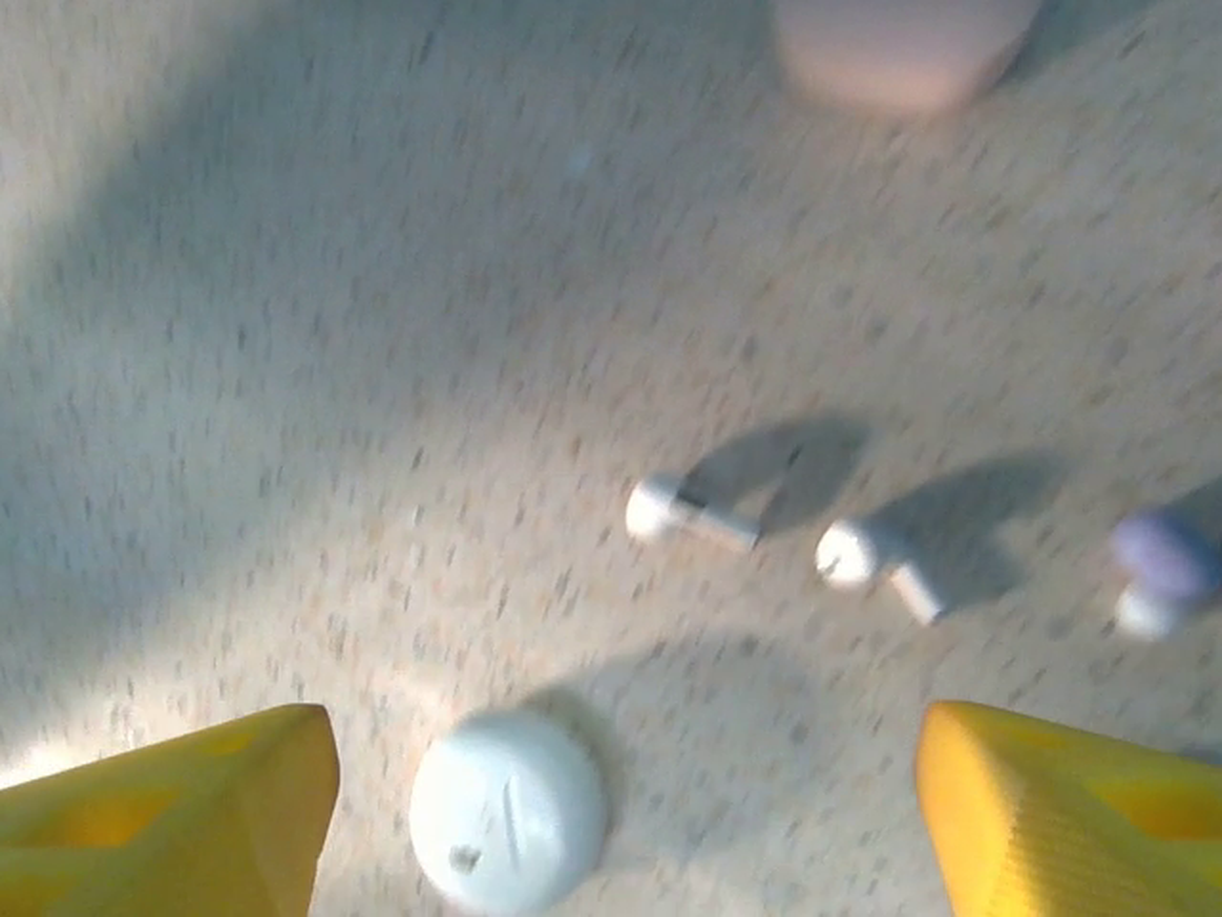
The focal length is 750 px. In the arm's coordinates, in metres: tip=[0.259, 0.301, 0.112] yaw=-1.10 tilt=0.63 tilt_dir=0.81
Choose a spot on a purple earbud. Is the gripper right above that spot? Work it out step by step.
Purple earbud: at (1161, 564)
Spot straight below the gripper: (716, 653)
Offset right in the picture ≈ 0.096 m
Offset up in the picture ≈ 0.021 m
Picture right, in the arm's axes = (cos(yaw), sin(yaw)) = (cos(-1.10), sin(-1.10)) = (0.454, -0.891)
Picture up, in the arm's axes = (-sin(yaw), cos(yaw)) = (0.891, 0.454)
Move = offset right × picture right + offset up × picture up = 0.096 × (0.454, -0.891) + 0.021 × (0.891, 0.454) = (0.062, -0.076) m
New position = tip + move = (0.259, 0.301) + (0.062, -0.076) = (0.321, 0.225) m
Distance to move = √(0.062² + (-0.076)²) = 0.098 m
Lined up (within 0.02 m)? 0.098 ≥ 0.02, so no
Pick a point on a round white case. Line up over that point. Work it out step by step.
Round white case: at (510, 809)
Spot straight below the gripper: (716, 653)
Offset right in the picture ≈ -0.047 m
Offset up in the picture ≈ -0.035 m
Picture right, in the arm's axes = (cos(yaw), sin(yaw)) = (cos(-1.10), sin(-1.10)) = (0.454, -0.891)
Picture up, in the arm's axes = (-sin(yaw), cos(yaw)) = (0.891, 0.454)
Move = offset right × picture right + offset up × picture up = -0.047 × (0.454, -0.891) + (-0.035) × (0.891, 0.454) = (-0.053, 0.026) m
New position = tip + move = (0.259, 0.301) + (-0.053, 0.026) = (0.206, 0.327) m
Distance to move = √((-0.053)² + 0.026²) = 0.059 m
Lined up before moving (within 0.02 m)? 0.059 ≥ 0.02, so no
